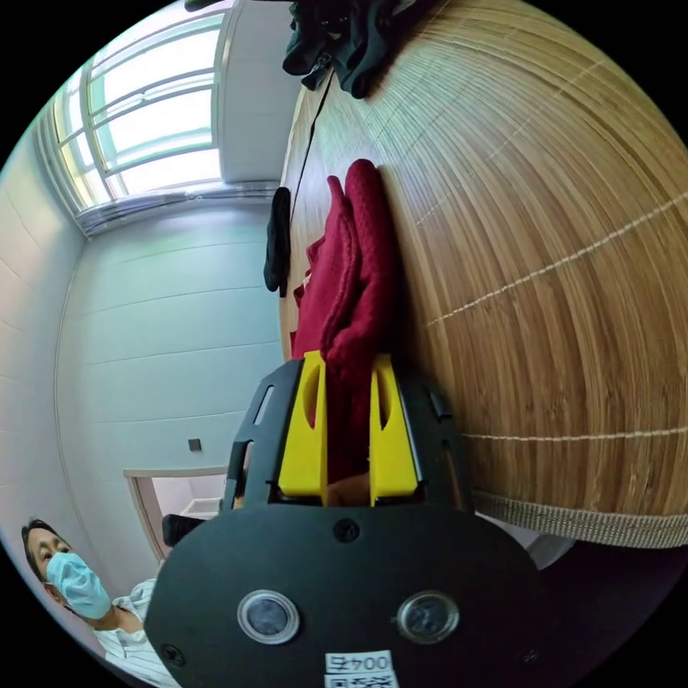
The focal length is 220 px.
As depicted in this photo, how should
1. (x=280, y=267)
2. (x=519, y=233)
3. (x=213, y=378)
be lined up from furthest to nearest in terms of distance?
(x=213, y=378)
(x=280, y=267)
(x=519, y=233)

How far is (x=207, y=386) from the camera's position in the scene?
1.902 metres

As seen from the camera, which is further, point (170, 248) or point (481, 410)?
point (170, 248)

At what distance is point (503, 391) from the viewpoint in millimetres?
104

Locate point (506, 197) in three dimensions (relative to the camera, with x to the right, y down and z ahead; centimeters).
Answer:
(9.3, -8.8, 9.1)

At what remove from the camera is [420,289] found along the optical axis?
171mm

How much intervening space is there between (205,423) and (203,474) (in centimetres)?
50.6

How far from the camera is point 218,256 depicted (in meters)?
2.305

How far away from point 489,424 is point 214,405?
2.285 metres

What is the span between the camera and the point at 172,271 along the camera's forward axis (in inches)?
81.47

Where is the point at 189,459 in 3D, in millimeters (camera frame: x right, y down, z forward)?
(-1513, 1070, 1634)

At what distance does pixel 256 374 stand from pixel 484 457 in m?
2.221

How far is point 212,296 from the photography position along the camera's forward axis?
2162 millimetres

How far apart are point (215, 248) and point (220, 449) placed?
226.4 cm

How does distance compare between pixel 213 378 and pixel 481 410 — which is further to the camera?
pixel 213 378

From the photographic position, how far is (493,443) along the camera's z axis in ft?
0.348

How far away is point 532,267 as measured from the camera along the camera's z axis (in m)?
0.085

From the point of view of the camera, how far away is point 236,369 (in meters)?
2.049

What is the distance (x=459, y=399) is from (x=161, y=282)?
2.970m

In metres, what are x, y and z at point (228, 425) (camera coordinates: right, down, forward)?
(-1.120, 0.766, 1.864)

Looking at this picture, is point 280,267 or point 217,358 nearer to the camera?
point 280,267

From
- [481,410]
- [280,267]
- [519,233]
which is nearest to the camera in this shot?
[519,233]

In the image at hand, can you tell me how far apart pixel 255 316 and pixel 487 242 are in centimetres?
240.9
